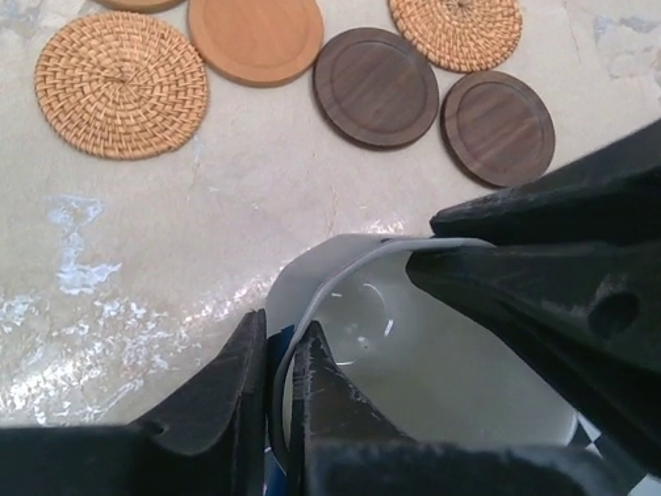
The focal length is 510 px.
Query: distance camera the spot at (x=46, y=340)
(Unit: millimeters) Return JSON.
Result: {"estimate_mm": 268}
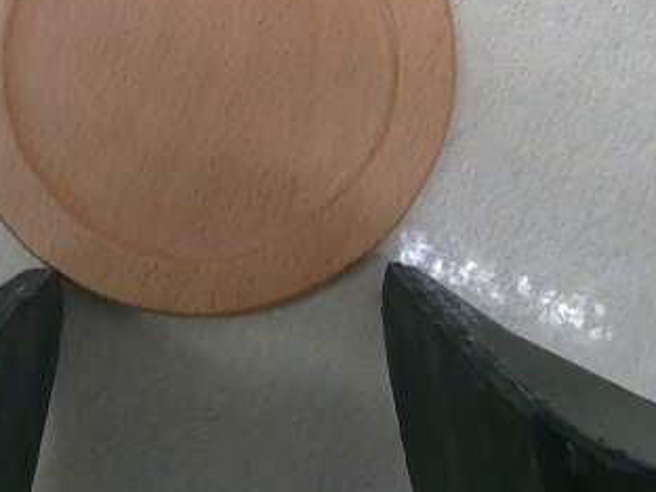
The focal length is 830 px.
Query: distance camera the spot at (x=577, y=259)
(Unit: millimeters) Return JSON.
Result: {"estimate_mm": 161}
